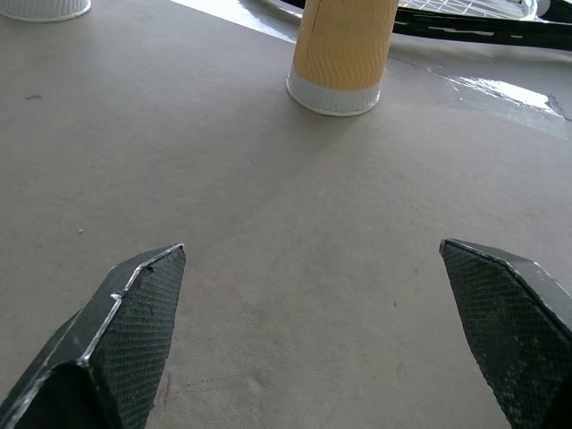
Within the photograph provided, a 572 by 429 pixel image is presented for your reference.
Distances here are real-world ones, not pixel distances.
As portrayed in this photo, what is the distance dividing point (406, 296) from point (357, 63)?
0.149m

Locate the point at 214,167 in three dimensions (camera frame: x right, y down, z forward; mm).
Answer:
(-38, -26, 196)

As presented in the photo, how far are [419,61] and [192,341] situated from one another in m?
0.281

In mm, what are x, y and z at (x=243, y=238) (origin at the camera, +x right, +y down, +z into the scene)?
(-18, 12, 167)

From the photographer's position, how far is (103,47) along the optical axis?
267 mm

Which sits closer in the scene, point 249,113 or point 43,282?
point 43,282

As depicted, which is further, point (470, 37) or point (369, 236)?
point (470, 37)

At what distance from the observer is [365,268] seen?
0.162 m

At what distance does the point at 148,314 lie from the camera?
78 millimetres

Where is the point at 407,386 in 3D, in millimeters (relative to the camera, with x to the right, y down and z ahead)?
(47, 64, 129)

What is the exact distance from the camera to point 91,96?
22.8cm

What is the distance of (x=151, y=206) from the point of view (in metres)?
0.175

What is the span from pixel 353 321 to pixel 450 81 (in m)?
0.225

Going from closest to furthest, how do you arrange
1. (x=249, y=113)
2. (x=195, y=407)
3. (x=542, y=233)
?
1. (x=195, y=407)
2. (x=542, y=233)
3. (x=249, y=113)

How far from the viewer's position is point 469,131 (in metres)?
0.237

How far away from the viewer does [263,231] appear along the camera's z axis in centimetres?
17.1

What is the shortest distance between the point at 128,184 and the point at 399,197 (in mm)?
146

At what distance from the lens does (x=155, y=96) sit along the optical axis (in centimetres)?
23.4

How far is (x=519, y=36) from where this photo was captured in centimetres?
31.1

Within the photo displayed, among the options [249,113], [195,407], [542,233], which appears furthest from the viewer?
[249,113]

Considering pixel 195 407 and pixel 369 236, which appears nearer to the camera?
pixel 195 407

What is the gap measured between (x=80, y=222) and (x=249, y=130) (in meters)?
0.108

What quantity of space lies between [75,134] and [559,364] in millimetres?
234
